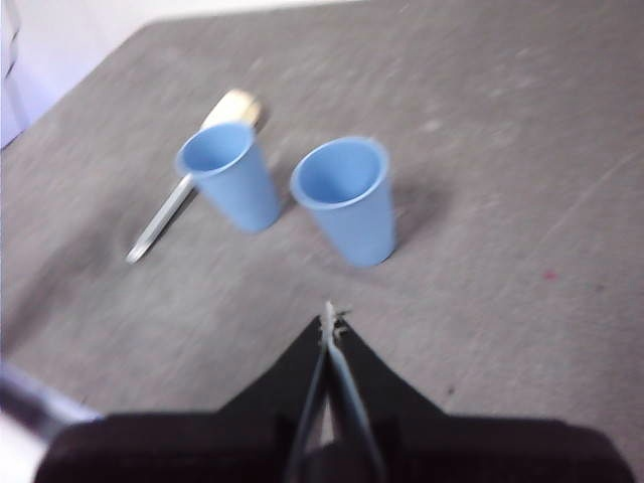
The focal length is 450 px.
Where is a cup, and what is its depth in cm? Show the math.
Location: (340, 183)
Opposite edges: (336, 140), (348, 261)
Span in pixels = sqrt((348 - 336)^2 + (261 - 140)^2) = 122 px
Physical span: about 11.6 cm
Distance from the camera = focal length * physical span / span in pixels = 450 * 11.6 / 122 = 42.8 cm
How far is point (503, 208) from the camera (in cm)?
43.6
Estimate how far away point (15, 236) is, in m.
0.655
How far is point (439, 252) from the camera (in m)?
0.429
